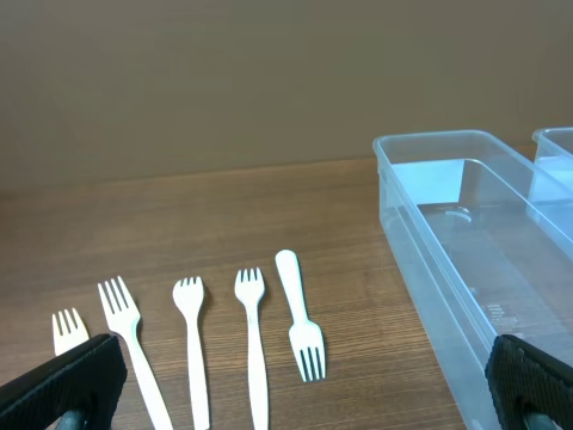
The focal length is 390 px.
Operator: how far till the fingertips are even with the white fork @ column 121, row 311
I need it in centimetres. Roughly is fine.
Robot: 21
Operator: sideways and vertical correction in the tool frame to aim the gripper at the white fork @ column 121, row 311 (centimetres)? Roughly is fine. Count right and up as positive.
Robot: -17, -16
